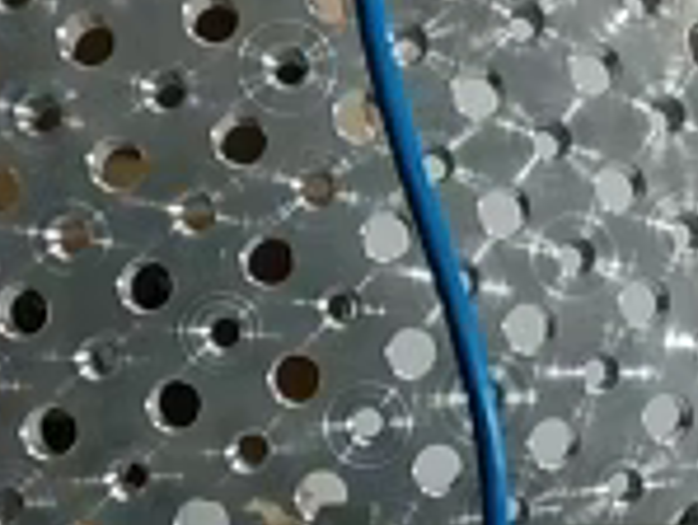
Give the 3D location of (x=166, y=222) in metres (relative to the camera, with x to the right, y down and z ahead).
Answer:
(-0.029, -0.006, 0.236)

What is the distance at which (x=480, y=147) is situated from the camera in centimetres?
23.6

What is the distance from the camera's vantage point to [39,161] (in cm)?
23.6

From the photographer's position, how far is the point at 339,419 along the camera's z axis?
9.19 inches

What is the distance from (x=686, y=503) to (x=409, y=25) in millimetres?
92

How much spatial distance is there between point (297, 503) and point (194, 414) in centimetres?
2.3

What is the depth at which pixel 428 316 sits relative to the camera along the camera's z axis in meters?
0.234

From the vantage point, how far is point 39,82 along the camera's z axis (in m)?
0.237

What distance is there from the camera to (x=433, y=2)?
23.7 cm

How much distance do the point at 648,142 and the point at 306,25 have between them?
60mm

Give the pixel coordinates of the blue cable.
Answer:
(428,222)

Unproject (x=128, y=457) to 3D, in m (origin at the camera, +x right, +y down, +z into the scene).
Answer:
(-0.036, 0.032, 0.234)

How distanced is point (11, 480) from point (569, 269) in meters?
0.097

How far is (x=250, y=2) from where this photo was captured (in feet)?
0.779

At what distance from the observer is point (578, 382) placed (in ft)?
0.766
